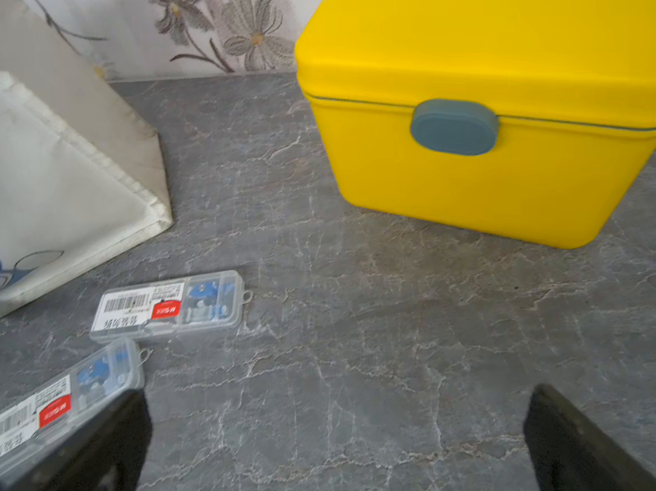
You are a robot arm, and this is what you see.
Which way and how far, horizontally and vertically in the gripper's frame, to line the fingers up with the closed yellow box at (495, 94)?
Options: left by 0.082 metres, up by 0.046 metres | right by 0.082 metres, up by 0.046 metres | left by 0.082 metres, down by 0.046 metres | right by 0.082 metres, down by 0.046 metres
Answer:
right by 0.082 metres, up by 0.046 metres
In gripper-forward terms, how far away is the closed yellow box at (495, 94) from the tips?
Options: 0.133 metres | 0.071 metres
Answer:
0.133 metres
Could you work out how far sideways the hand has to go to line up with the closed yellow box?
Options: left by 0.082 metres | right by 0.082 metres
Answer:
right by 0.082 metres
